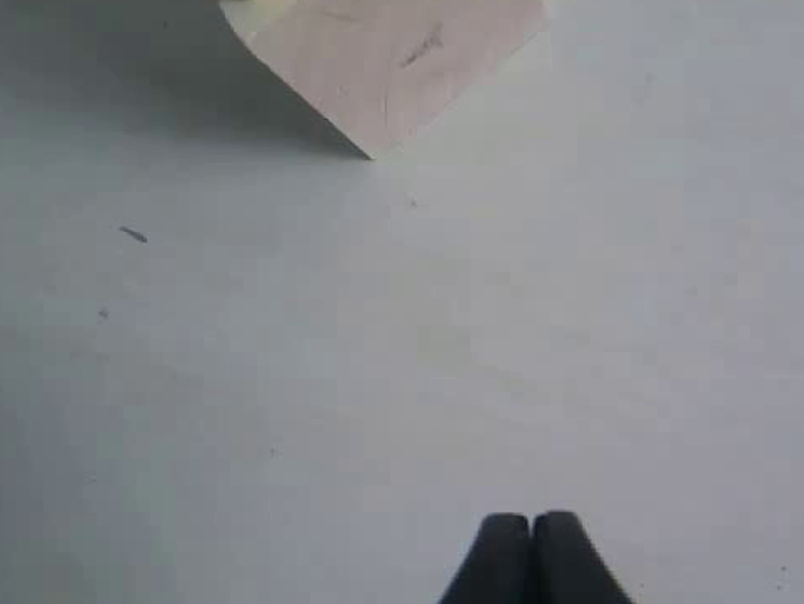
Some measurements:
[request] how far up or down should you move the gripper, in its own frame, to line up on the large cube at pixel (392, 47)?
[reply] up by 7.1 cm
[request] how much further does the gripper need to advance to be level with the large cube at pixel (392, 47)
[reply] about 16.7 cm
[request] Is the tool tip left of the large cube at pixel (392, 47)? Yes or no?
[reply] no
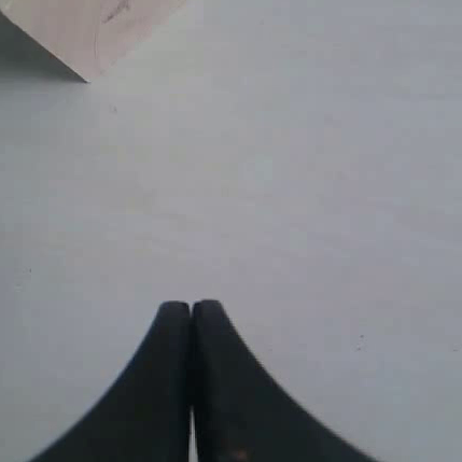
[request] how far up or down should you move the gripper, in its own frame, to line up on the large cube at pixel (106, 4)?
[reply] up by 6.9 cm
[request] how much further does the gripper need to advance to be level with the large cube at pixel (106, 4)
[reply] about 16.8 cm
[request] Is the tool tip left of the large cube at pixel (106, 4)? Yes or no?
[reply] no
